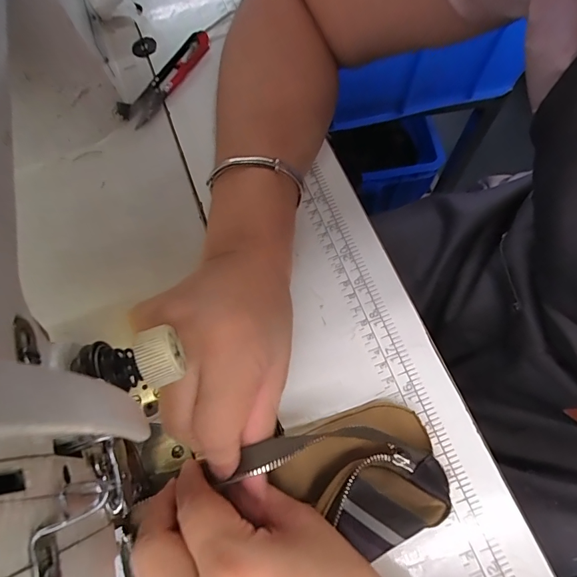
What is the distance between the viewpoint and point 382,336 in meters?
0.261

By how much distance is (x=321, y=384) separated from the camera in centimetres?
25.4

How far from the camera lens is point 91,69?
0.288 m

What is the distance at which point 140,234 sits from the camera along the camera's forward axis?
298 mm

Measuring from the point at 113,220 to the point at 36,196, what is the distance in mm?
56

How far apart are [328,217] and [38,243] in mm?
207

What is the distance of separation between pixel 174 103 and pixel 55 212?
0.134 meters

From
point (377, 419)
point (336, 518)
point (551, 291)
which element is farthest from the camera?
point (551, 291)

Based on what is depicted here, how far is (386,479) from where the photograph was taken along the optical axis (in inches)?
8.41

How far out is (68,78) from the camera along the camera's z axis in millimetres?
280

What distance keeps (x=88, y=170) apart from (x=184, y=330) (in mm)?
224

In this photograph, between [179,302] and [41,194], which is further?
[41,194]

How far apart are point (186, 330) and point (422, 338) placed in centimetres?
16.1

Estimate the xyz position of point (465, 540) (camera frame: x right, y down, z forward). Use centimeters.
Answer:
(9.9, 14.1, 22.0)

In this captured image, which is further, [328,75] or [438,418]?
[328,75]

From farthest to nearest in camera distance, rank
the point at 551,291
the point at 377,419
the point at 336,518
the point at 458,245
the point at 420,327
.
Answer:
the point at 458,245 → the point at 551,291 → the point at 420,327 → the point at 377,419 → the point at 336,518

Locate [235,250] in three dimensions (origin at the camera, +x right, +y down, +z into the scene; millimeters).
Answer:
(-30, -22, 223)

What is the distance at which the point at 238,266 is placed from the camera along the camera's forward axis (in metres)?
0.216

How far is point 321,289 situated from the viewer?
0.274 meters

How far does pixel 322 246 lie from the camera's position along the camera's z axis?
28.4cm

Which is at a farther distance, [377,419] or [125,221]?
[125,221]

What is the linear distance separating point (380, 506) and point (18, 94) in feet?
1.139

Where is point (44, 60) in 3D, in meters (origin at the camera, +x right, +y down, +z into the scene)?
(-0.162, -0.151, 0.261)
